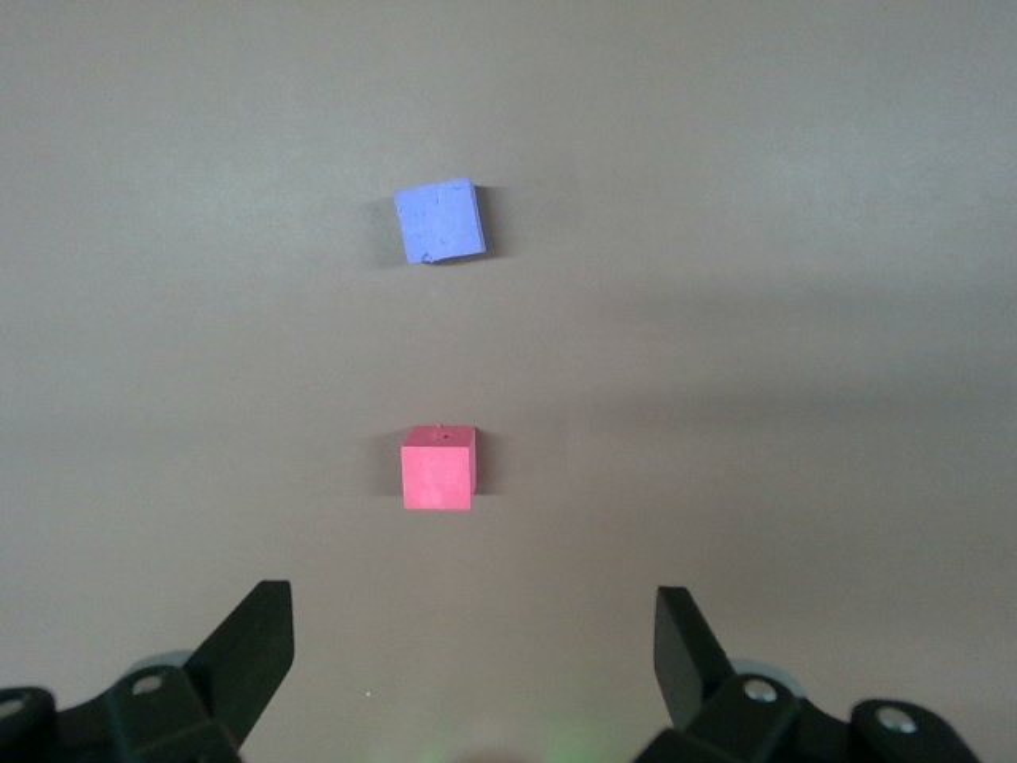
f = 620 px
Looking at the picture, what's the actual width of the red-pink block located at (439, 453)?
Probably around 2.5 inches.
